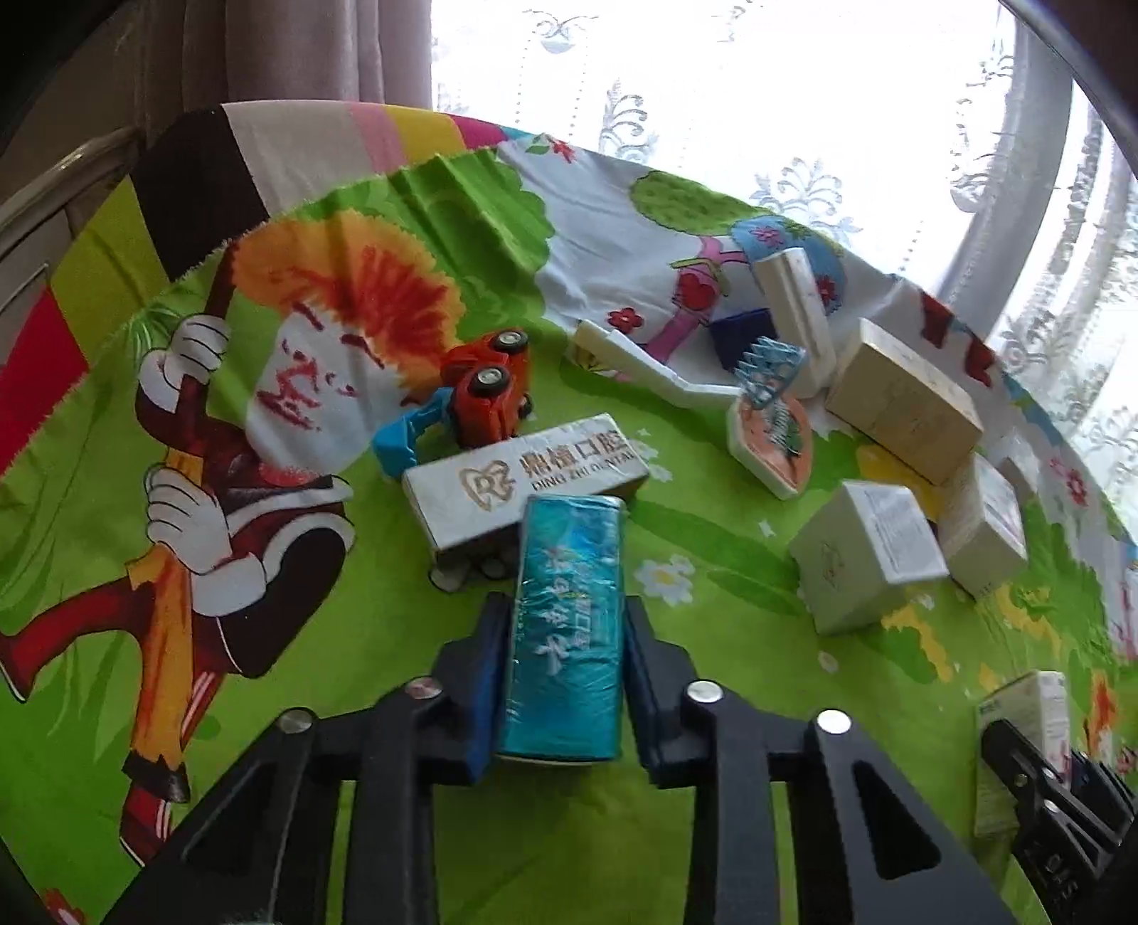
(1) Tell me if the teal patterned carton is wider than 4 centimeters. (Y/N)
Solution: N
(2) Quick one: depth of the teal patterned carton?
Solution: 9.0 centimeters
